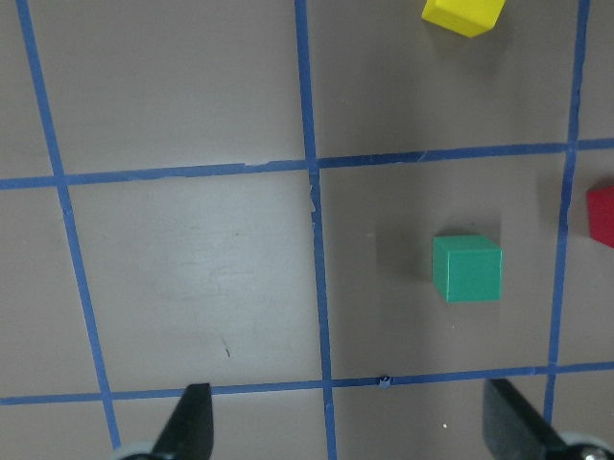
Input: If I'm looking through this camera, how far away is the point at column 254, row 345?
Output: Looks like 46.7 cm.
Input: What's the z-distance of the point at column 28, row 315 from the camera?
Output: It's about 45.8 cm away.
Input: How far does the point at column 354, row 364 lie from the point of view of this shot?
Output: Maybe 47.2 cm.
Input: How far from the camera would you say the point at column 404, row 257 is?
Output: The camera is 44.1 cm from the point at column 404, row 257.
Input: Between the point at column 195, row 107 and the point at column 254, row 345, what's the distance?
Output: I get 24.5 cm.
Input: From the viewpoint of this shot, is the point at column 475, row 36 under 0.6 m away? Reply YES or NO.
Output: YES
